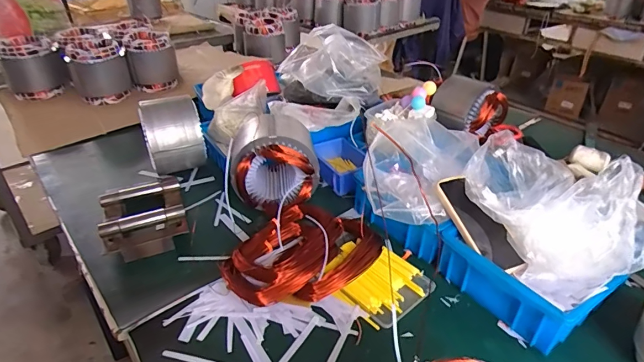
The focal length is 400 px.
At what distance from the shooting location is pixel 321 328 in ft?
1.82

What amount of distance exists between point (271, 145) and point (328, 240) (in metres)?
0.19

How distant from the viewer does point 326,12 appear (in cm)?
185.9

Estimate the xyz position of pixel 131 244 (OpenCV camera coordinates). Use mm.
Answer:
(-311, 103, 655)

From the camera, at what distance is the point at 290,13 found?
70.78 inches

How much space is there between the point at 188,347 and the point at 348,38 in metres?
0.74

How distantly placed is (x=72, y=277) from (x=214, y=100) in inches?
45.83

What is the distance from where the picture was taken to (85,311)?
149.2 centimetres

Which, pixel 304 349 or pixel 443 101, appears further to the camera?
pixel 443 101

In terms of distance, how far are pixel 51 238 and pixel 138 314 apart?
1.42 m

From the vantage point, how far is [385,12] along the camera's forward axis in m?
1.79

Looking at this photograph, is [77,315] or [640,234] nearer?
[640,234]

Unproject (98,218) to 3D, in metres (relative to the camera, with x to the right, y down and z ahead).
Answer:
(-0.418, 0.071, 0.752)

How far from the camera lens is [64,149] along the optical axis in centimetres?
101.2

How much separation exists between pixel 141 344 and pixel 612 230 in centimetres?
61.1

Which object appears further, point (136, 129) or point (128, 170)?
point (136, 129)

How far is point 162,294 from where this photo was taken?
1.934 ft

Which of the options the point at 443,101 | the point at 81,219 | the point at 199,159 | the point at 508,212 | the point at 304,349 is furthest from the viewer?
the point at 443,101

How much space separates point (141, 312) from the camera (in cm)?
55.9

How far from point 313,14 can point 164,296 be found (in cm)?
161.8

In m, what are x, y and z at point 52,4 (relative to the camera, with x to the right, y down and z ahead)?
(-1.033, -0.678, 1.541)

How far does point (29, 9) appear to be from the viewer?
1.51 m

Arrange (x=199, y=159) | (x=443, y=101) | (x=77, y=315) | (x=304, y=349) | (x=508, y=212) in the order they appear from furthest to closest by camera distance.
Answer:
1. (x=77, y=315)
2. (x=443, y=101)
3. (x=199, y=159)
4. (x=508, y=212)
5. (x=304, y=349)
